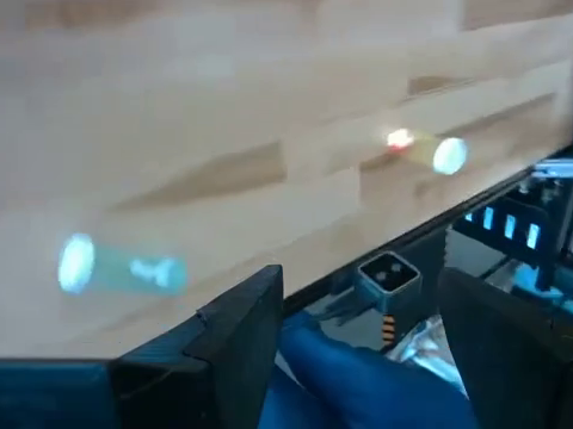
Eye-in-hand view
If the aim is to nudge the yellow bottle seen at <433, 151> so it ends up nearer the green bottle seen at <122, 268>, should the gripper contact the yellow bottle seen at <433, 151> on its right or left side from the camera's perspective? -> right
Is the list [the green bottle seen at <122, 268>, the yellow bottle seen at <433, 151>] already sorted by image x from smallest to largest, with x growing rightward? -> yes
